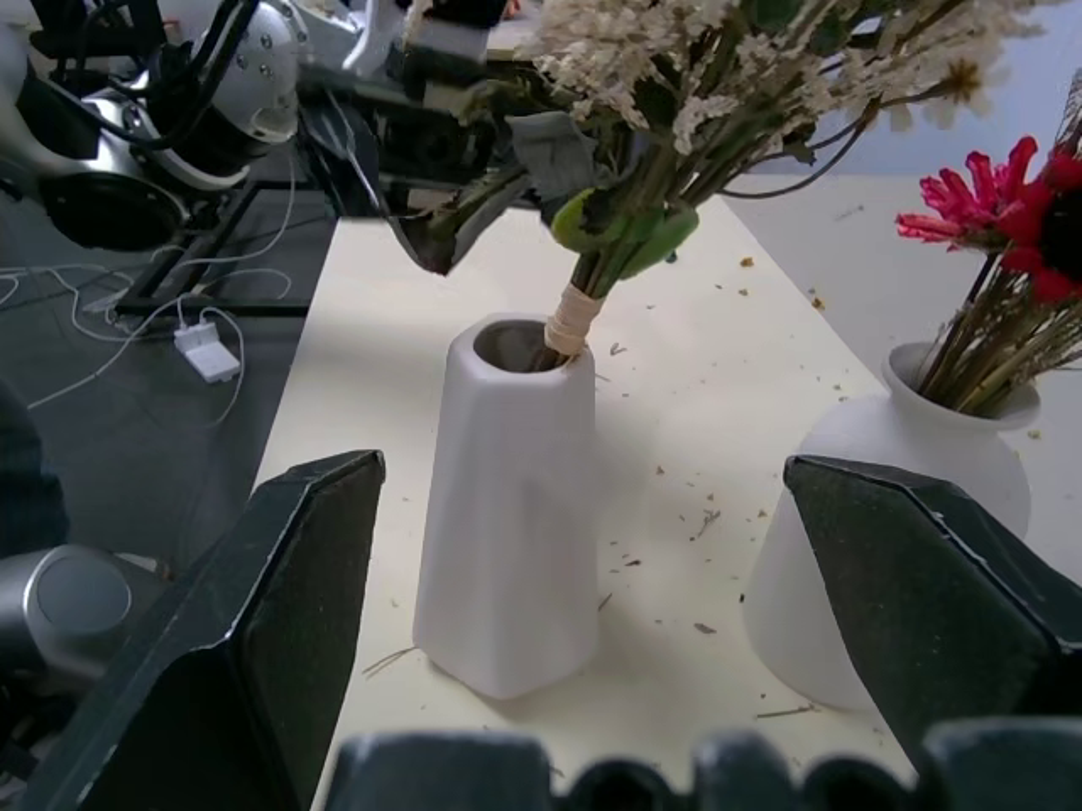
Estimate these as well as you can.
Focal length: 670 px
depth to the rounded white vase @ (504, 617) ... 22.8 cm
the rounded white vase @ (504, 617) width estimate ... 5.6 cm
